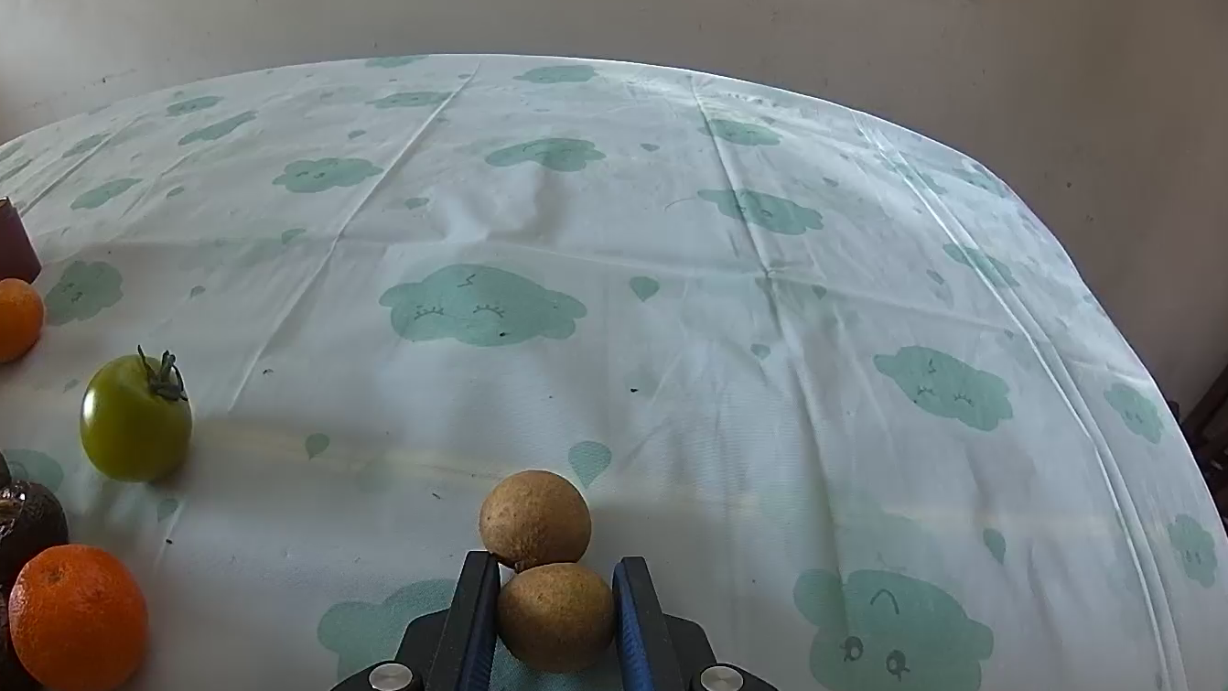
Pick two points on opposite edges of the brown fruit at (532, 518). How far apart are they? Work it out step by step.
Actual span ≈ 2.4 cm
Edge pixels: (480, 527), (587, 510)
Span in the image = sqrt((587 - 480)^2 + (527 - 510)^2) = 108 px
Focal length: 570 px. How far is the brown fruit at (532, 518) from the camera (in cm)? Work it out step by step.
Distance = focal length * actual span / span in the image = 570 * 2.4 / 108 = 12.7 cm
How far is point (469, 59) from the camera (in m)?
0.426
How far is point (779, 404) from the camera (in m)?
0.171
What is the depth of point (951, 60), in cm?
61.4
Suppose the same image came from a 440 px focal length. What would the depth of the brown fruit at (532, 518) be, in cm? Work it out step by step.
Distance = focal length * actual span / span in the image = 440 * 2.4 / 108 = 9.8 cm
